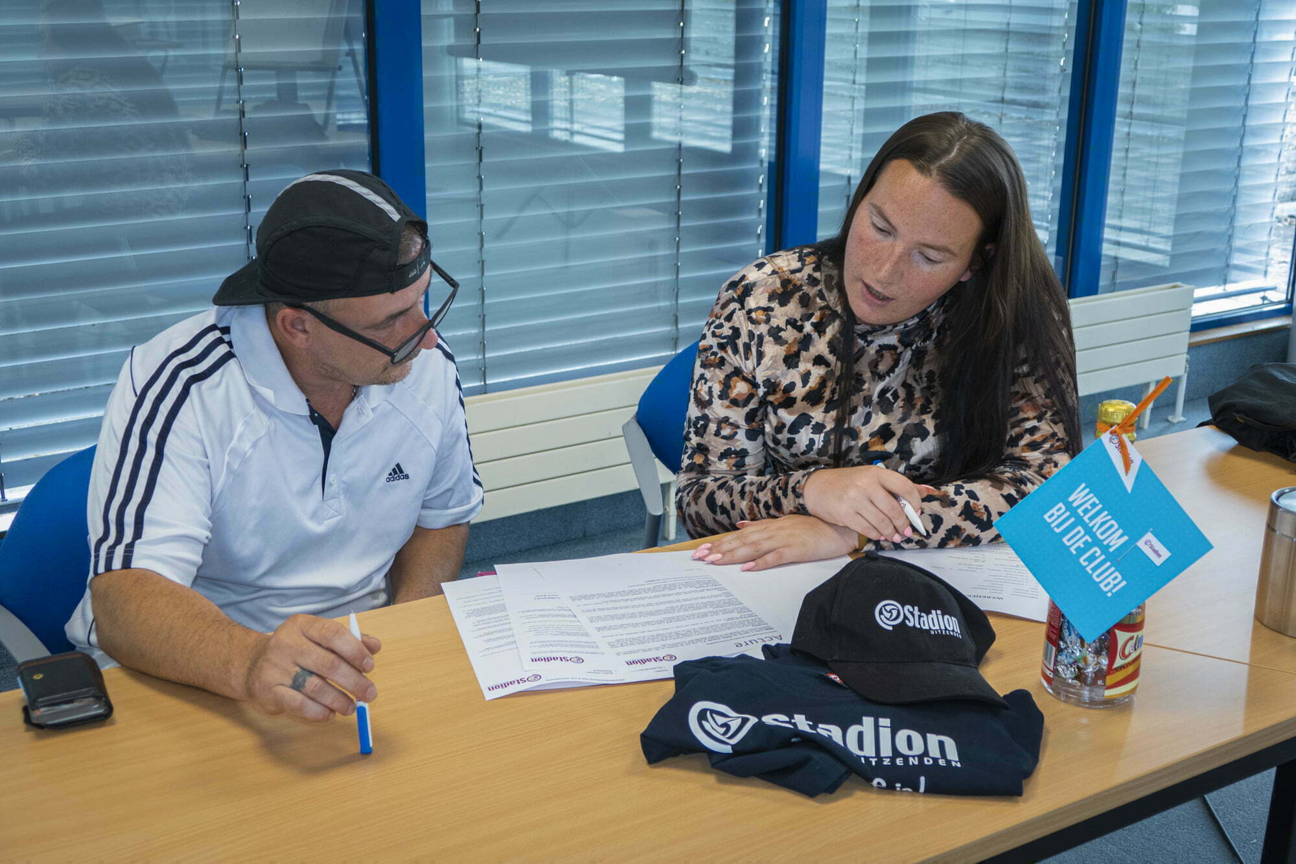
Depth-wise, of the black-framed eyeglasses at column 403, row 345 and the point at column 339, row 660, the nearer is the point at column 339, row 660.
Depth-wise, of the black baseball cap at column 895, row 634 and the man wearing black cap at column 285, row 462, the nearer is the black baseball cap.
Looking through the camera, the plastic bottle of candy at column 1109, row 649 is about 1.7 meters away.
